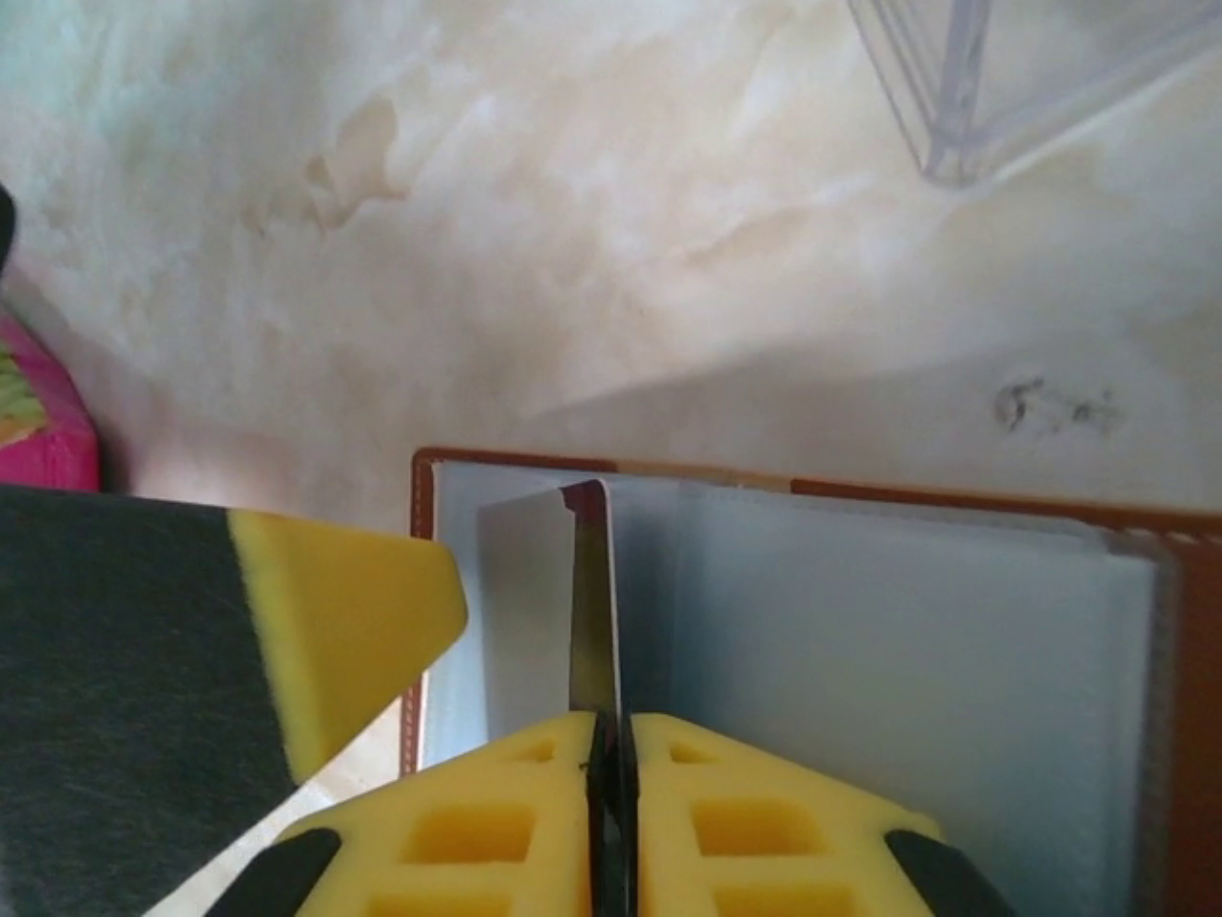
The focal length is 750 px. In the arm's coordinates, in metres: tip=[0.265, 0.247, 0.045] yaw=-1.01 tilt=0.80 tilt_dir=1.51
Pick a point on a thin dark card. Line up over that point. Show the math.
Thin dark card: at (594, 575)
Where the gripper would land: (725, 698)
Error right in the picture ≈ -0.019 m
Error up in the picture ≈ 0.018 m
Picture right, in the arm's axes = (cos(yaw), sin(yaw)) = (cos(-1.01), sin(-1.01)) = (0.532, -0.847)
Picture up, in the arm's axes = (-sin(yaw), cos(yaw)) = (0.847, 0.532)
Move = error right · picture right + error up · picture up = -0.019 · (0.532, -0.847) + 0.018 · (0.847, 0.532) = (0.005, 0.026) m
Target = tip + move = (0.265, 0.247) + (0.005, 0.026) = (0.270, 0.273) m
Length of the move = √(0.005² + 0.026²) = 0.026 m
Already lined up (within 0.02 m)? 0.026 ≥ 0.02, so no
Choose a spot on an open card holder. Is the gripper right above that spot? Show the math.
Open card holder: at (1194, 633)
Where the gripper would land: (725, 698)
Error right in the picture ≈ 0.056 m
Error up in the picture ≈ 0.017 m
Picture right, in the arm's axes = (cos(yaw), sin(yaw)) = (cos(-1.01), sin(-1.01)) = (0.532, -0.847)
Picture up, in the arm's axes = (-sin(yaw), cos(yaw)) = (0.847, 0.532)
Move = error right · picture right + error up · picture up = 0.056 · (0.532, -0.847) + 0.017 · (0.847, 0.532) = (0.044, -0.038) m
Target = tip + move = (0.265, 0.247) + (0.044, -0.038) = (0.309, 0.209) m
Length of the move = √(0.044² + (-0.038)²) = 0.058 m
Lined up (within 0.02 m)? 0.058 ≥ 0.02, so no
